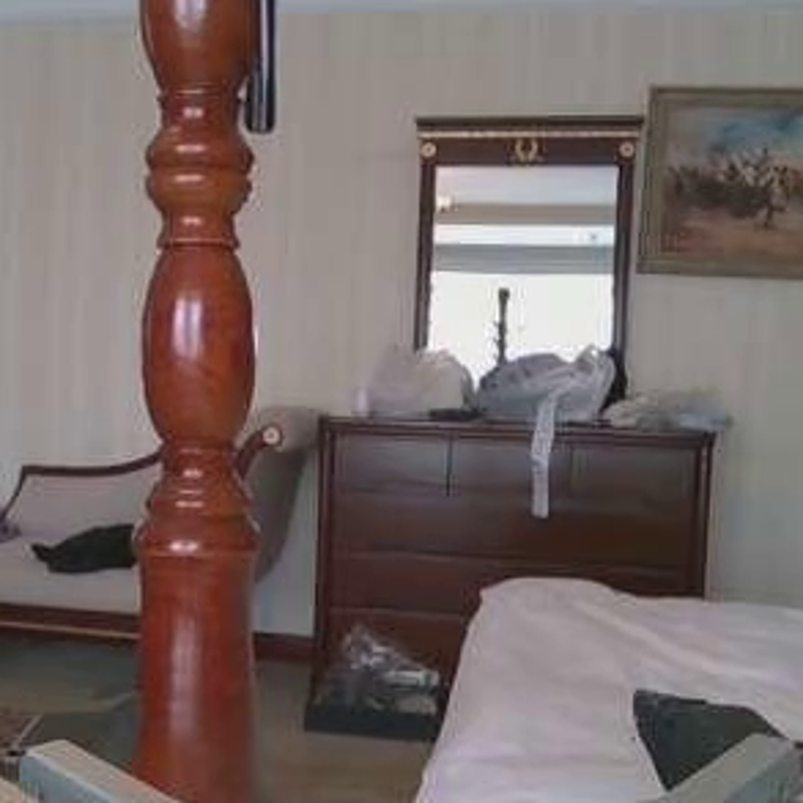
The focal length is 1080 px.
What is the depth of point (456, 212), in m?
3.67
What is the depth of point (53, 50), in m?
3.96
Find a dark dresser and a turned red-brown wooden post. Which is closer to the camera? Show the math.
Dark dresser: at (423, 500), depth ~ 328.6 cm
Turned red-brown wooden post: at (198, 15), depth ~ 69.9 cm
Comparison: 69.9 < 328.6
Answer: turned red-brown wooden post
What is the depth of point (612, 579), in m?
3.19
